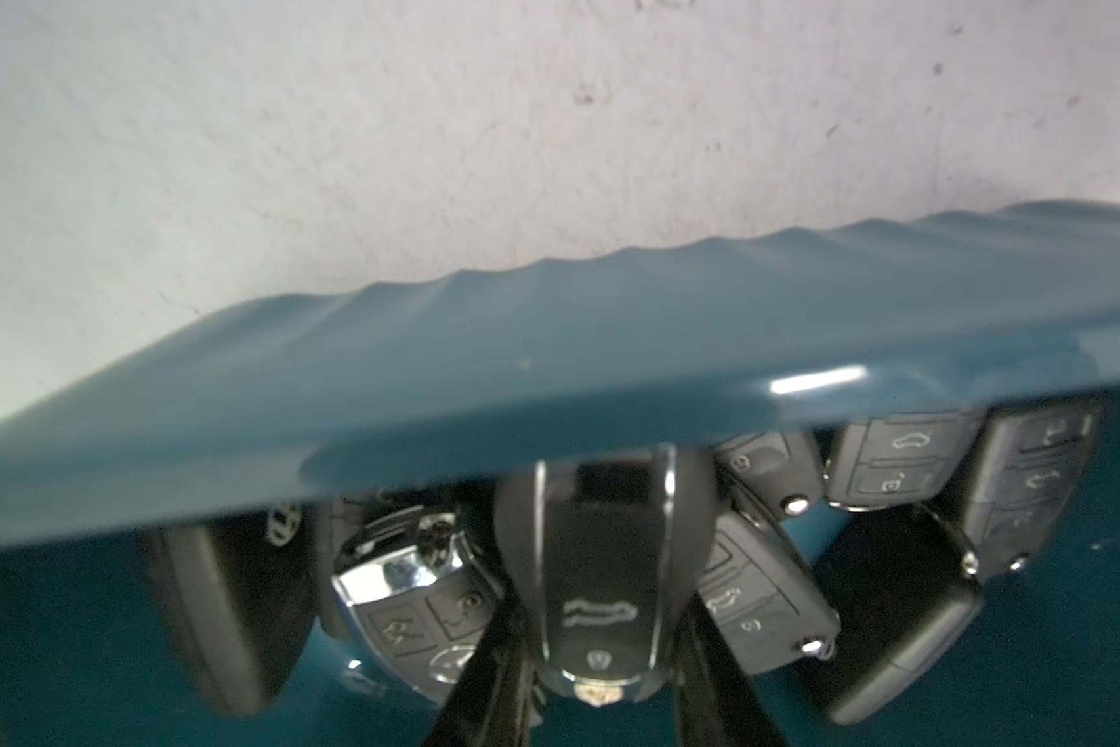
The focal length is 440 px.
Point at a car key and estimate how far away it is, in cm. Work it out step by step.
Location: (896, 458)
Endpoints: (825, 472), (968, 448)
Size in the image = √((968 − 825)² + (472 − 448)²) = 145 px
Actual size ≈ 3.0 cm
Distance = focal length × actual size ÷ size in the image = 440 × 3.0 ÷ 145 = 9.1 cm
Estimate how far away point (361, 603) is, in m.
0.089
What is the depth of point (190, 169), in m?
0.074
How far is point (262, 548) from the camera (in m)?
0.083
